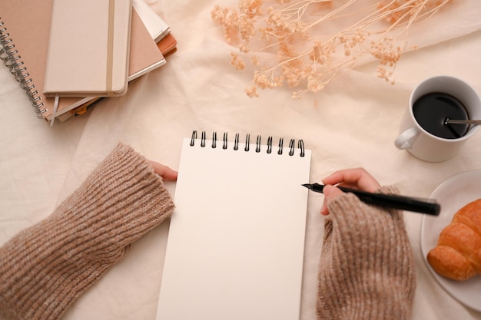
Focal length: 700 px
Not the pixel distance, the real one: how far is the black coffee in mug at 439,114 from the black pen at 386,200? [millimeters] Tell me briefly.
Roughly 129 mm in a straight line.
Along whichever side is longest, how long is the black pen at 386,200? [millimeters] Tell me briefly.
I'd put the black pen at 386,200 at 141 mm.
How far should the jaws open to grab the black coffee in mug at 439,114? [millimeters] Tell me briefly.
66 mm or so.
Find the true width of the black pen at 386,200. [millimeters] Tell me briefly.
The black pen at 386,200: about 11 mm.
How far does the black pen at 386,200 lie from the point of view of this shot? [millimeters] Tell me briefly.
Its depth is about 720 mm.
